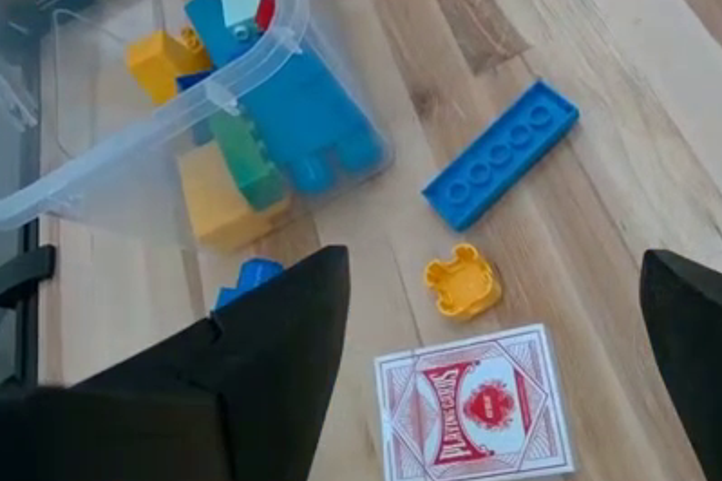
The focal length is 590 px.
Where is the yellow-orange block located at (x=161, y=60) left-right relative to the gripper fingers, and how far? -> 200 mm to the left
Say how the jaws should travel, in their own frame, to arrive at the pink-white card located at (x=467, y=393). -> 2 mm to the right / 146 mm down / 133 mm forward
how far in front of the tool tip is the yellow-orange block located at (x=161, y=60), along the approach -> 300 mm
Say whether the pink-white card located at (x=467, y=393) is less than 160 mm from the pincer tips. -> no
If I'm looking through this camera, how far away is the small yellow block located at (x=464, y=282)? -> 317 mm
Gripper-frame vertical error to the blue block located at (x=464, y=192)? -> 75 mm down
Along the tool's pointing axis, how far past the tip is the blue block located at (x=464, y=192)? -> 216 mm
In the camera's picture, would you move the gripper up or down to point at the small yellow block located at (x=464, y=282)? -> down
